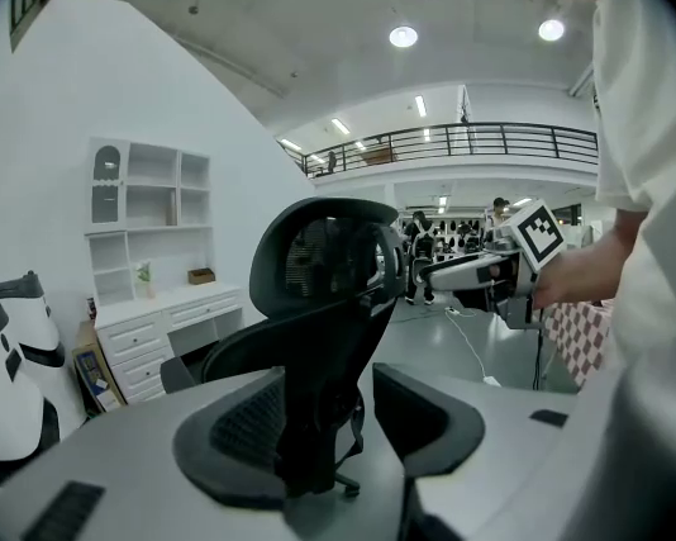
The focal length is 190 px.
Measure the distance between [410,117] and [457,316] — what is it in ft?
22.903

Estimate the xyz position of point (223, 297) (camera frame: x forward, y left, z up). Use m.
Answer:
(1.269, 0.846, -0.201)

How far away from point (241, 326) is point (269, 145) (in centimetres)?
231.3

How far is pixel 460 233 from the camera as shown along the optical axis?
13.460ft

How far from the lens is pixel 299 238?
0.859ft

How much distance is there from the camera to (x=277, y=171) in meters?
2.391

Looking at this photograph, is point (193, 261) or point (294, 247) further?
point (193, 261)

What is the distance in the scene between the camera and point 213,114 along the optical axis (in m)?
1.368

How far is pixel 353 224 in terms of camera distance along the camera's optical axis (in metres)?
0.287

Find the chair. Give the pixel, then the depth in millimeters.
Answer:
(324, 273), 283 millimeters

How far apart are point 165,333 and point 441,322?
9.555 feet

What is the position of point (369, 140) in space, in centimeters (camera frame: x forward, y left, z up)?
(471.1, -91.2, 364.7)

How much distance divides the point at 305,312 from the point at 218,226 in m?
1.772

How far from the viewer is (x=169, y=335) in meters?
0.913

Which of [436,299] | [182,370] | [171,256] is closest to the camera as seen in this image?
[182,370]

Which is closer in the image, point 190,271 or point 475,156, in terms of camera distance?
point 190,271

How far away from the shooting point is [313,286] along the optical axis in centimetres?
27.8

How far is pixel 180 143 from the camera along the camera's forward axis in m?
1.121
